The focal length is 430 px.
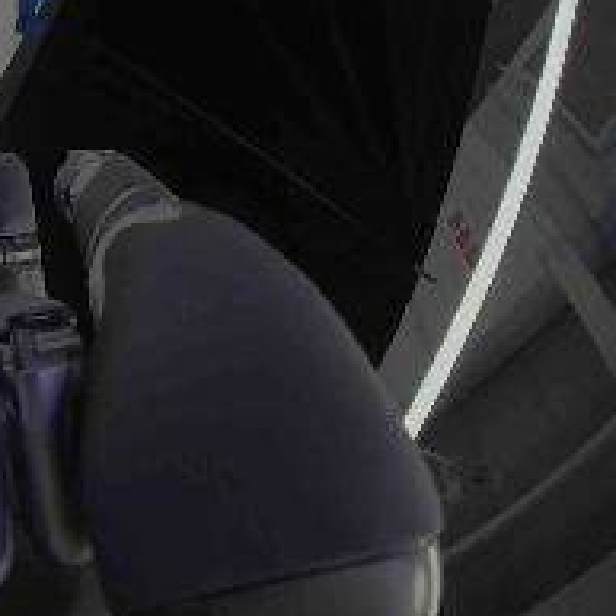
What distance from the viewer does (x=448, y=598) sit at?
8.036ft

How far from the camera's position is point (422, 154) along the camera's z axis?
48.74 inches

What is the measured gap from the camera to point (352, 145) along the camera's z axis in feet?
3.435

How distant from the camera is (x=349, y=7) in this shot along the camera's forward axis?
91.3 cm

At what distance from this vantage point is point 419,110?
116.8 cm

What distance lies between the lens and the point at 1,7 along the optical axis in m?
0.187

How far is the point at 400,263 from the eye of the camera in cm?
133.6

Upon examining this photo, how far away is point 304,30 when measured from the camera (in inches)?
34.17
